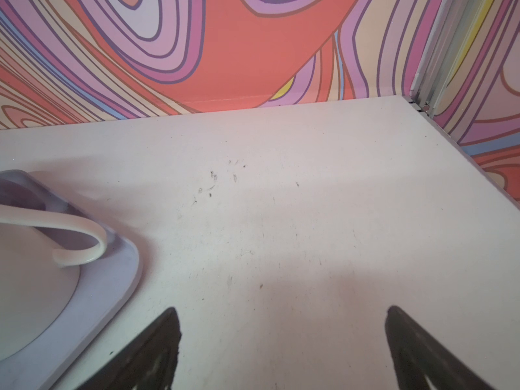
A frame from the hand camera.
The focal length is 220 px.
Question: Suppose a half-photo thumbnail must exclude the part of the smooth lilac tray @ 34,367. Which half, right or left, should it show?
a: right
b: left
Answer: a

Question: Suppose the smooth lilac tray @ 34,367 gets bumped leftward in the photo. Does that move it toward the centre?
a: yes
b: no
Answer: b

